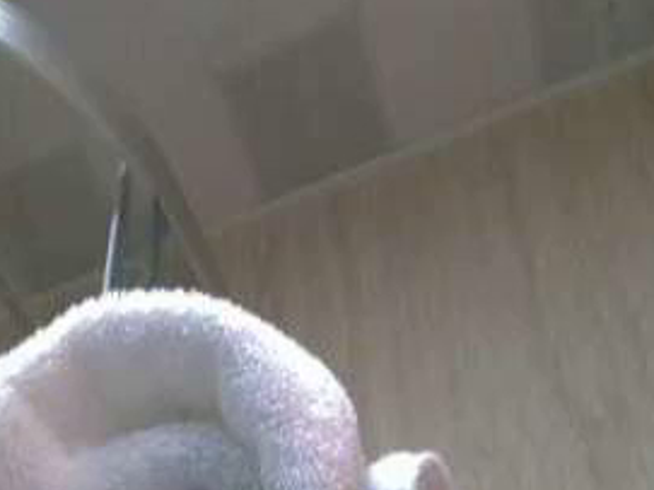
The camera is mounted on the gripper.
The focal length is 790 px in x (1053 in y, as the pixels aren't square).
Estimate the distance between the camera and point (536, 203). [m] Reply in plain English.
The distance from the camera to point (536, 203) is 1.42 meters.
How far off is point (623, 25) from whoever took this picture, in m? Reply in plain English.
Looking through the camera, point (623, 25) is about 1.45 meters away.
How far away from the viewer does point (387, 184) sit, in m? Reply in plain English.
The range from the camera to point (387, 184) is 1.57 meters.
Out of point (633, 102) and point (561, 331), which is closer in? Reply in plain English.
Looking at point (633, 102) and point (561, 331), the camera sits closer to point (561, 331).
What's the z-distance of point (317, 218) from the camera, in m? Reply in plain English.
The distance between the lens and point (317, 218) is 1.59 meters.
